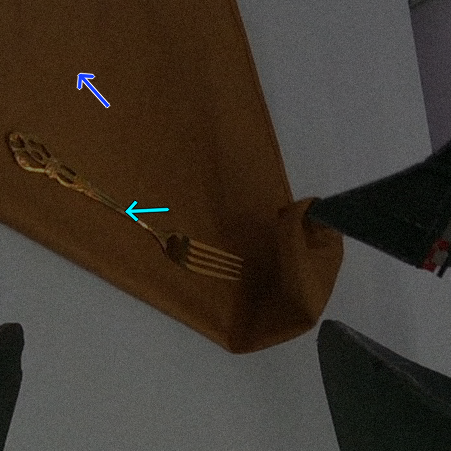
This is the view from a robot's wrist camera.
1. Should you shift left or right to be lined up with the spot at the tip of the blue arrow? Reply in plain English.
The spot at the tip of the blue arrow lies to the gripper's left.
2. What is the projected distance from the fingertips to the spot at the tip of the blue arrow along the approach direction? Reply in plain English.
Along the gripper's pointing direction, the spot at the tip of the blue arrow lies ahead of the fingertips by 26.3 centimeters.
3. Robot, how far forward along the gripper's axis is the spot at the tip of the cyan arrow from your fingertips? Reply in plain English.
The along-axis distance from the fingertips to the spot at the tip of the cyan arrow works out to 19.4 centimeters.
